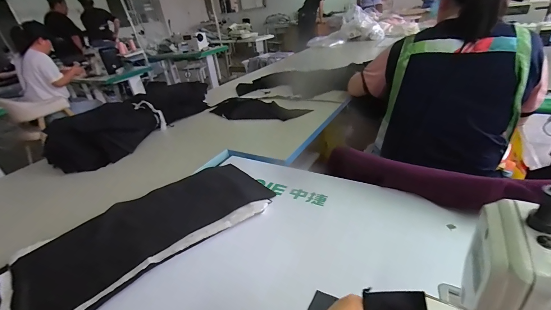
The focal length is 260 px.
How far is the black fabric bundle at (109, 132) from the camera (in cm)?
92.8
